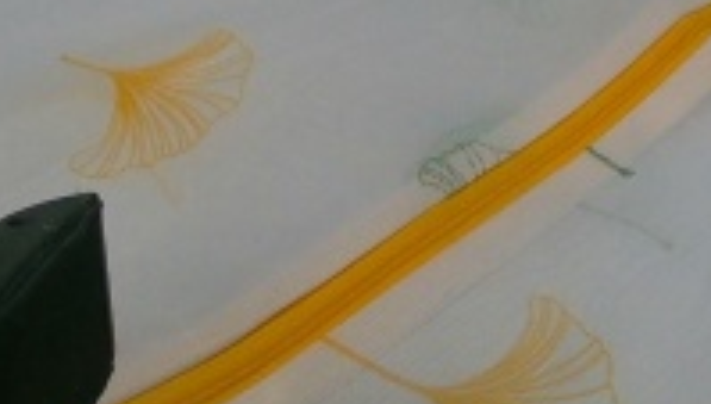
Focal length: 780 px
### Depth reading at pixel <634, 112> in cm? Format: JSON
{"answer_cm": 19.5}

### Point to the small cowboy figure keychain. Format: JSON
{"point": null}

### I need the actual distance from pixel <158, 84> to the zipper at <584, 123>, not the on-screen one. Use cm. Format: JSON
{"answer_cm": 11.1}

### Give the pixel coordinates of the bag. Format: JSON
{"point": [176, 94]}

